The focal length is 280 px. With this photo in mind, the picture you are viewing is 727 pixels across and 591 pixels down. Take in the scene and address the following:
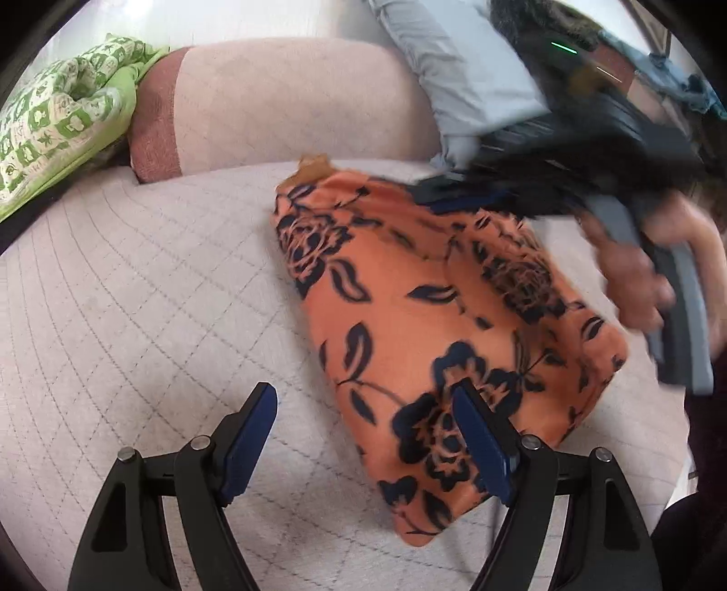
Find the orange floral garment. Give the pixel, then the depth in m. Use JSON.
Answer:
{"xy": [436, 318], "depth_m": 0.144}

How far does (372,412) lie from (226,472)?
7.5 centimetres

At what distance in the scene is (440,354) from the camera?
13.5 cm

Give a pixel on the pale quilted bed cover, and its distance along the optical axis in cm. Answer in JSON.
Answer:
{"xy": [136, 295], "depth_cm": 17.9}

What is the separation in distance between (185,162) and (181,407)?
0.363m

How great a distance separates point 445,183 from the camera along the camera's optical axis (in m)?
0.168

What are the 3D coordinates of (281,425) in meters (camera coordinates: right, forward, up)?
(-0.048, 0.151, -0.068)

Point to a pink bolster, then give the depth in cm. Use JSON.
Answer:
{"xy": [290, 104], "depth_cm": 32.1}

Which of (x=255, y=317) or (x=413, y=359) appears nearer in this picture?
(x=413, y=359)

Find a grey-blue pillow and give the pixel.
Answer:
(462, 72)

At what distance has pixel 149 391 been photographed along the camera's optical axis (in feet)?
0.457

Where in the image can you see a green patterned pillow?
(58, 122)

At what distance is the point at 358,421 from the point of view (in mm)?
127

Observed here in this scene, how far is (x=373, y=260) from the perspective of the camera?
16.4cm

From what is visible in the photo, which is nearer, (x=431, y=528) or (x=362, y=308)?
(x=431, y=528)

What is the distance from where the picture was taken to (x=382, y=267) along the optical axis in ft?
0.527

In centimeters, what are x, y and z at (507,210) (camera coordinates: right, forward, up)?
(10.3, 17.1, 7.1)

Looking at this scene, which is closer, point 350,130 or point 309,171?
point 309,171

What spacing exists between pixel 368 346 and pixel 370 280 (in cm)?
3.9

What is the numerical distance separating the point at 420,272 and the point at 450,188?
0.064 metres

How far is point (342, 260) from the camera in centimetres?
16.7

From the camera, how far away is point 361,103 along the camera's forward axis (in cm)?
35.7
